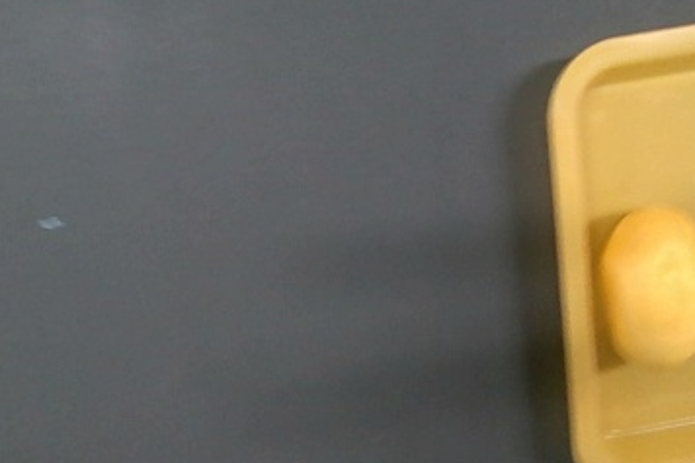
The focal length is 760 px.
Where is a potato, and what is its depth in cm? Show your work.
Position in the image: (653, 264)
Endpoints: (644, 208), (667, 366)
Size in pixels = sqrt((667 - 644)**2 + (366 - 208)**2) = 160 px
Actual size ~ 8.9 cm
Distance = focal length * actual size / size in pixels = 760 * 8.9 / 160 = 42.3 cm
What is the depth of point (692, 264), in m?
0.401
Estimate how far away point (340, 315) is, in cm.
44.6
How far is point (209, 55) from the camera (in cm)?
40.1
